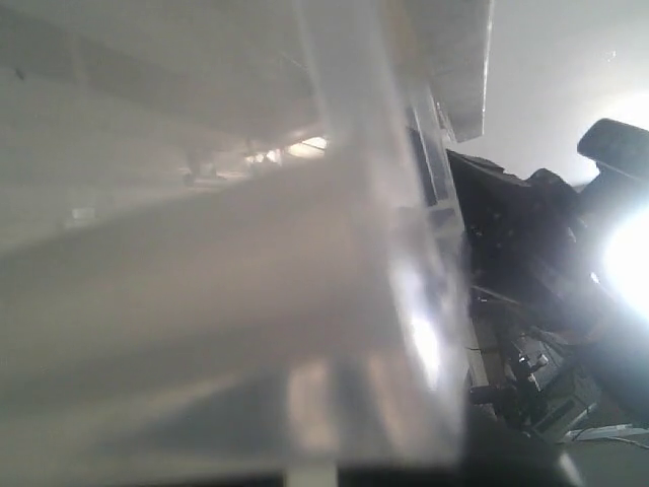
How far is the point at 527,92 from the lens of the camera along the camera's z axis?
0.954 metres

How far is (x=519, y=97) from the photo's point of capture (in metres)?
0.969

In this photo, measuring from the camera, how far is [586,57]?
0.857 metres

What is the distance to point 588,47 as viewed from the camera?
824 millimetres

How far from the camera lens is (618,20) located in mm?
759

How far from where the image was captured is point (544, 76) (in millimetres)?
899

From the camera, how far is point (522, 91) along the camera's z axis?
0.946 meters
